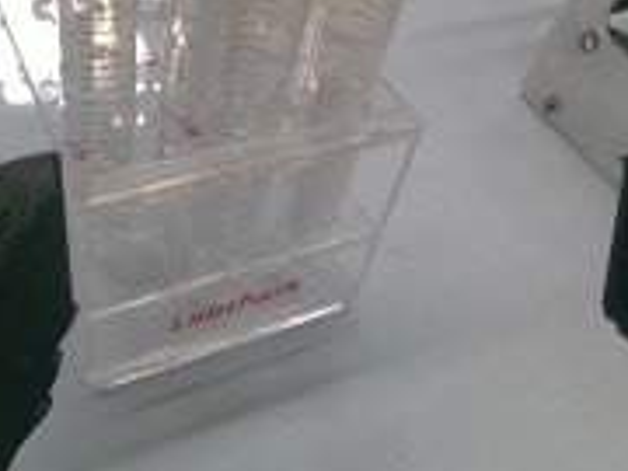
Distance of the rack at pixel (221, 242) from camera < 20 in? yes
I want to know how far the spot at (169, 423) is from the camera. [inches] Estimated at 7.4 in.
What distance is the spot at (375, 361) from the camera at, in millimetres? Approximately 212 mm.
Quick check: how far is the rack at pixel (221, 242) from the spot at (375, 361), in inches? Close to 2.4 in.
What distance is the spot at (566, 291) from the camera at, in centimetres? Estimated at 24.3 cm.
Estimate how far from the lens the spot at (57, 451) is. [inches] 7.0 in or so.
